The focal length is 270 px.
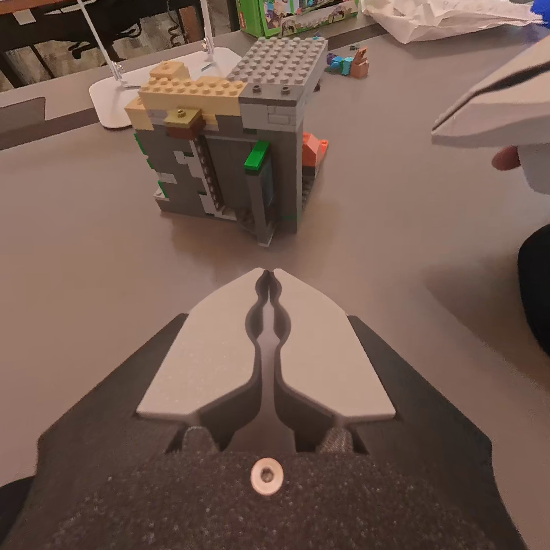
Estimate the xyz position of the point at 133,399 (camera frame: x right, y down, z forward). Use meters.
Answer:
(-0.034, 0.031, 0.063)

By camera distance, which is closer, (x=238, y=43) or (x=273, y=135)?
(x=273, y=135)

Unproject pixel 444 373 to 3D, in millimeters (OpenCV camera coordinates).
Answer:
(97, 57, 151)

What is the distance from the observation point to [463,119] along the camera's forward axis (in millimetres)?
133

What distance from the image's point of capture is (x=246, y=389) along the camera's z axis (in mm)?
67

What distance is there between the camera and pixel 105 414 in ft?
0.20

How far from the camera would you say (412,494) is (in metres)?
0.04

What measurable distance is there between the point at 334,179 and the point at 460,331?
165 millimetres

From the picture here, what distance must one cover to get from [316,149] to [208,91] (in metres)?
0.11

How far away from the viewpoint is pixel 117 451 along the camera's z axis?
0.174 ft

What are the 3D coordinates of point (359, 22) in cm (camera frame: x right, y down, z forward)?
(14.4, -42.8, 49.0)

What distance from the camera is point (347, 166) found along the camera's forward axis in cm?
26.6

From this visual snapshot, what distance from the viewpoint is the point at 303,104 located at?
15.7 cm

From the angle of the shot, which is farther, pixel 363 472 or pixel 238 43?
pixel 238 43

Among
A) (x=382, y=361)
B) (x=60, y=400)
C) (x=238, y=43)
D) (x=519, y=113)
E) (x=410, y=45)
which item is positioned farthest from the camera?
(x=238, y=43)

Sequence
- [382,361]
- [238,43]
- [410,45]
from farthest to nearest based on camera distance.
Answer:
1. [238,43]
2. [410,45]
3. [382,361]

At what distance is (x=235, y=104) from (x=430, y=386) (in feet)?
0.53

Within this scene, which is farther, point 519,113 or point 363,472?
point 519,113

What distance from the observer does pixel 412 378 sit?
72 mm

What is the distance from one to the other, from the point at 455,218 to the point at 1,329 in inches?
13.83

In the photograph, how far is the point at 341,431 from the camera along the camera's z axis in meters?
0.06

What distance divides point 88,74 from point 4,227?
353mm

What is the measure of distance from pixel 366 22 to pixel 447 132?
50.1 cm
